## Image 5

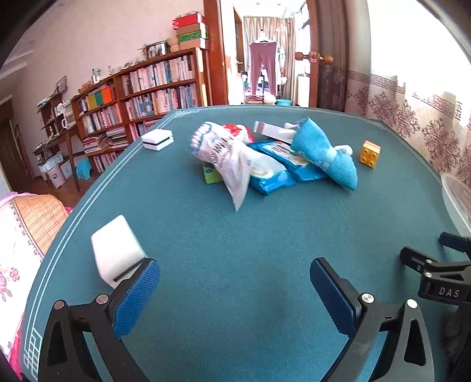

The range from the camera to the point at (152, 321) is 10.6 cm.
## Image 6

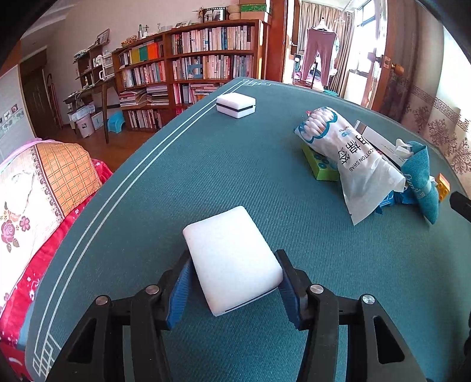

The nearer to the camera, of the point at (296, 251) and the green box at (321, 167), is the point at (296, 251).
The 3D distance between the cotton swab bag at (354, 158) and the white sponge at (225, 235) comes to 12.9 cm.
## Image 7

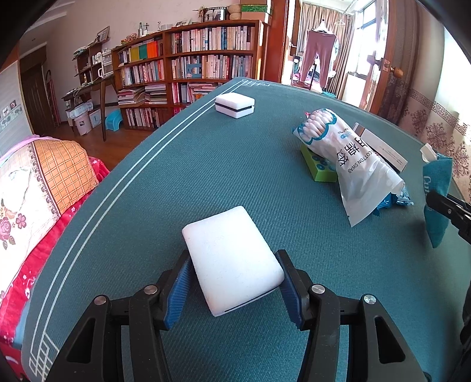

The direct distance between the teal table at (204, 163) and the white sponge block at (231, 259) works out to 12.8 cm.
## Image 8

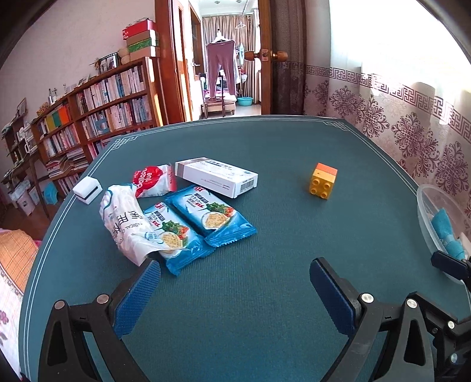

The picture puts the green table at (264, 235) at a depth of 20.0 cm.
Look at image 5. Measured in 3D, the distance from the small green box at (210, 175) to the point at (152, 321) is 17.7 cm.
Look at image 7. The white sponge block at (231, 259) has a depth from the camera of 9.6 cm.
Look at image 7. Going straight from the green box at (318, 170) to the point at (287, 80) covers 319.3 cm.
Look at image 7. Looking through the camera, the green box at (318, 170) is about 17.8 cm away.
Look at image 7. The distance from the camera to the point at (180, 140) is 23.4 cm.
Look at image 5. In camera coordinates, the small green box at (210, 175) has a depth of 23.1 cm.
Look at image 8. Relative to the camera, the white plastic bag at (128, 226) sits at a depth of 14.0 cm.
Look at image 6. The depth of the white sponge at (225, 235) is 10.6 cm.
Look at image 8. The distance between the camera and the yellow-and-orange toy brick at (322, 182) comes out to 22.8 cm.
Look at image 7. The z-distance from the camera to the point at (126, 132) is 184.2 cm.
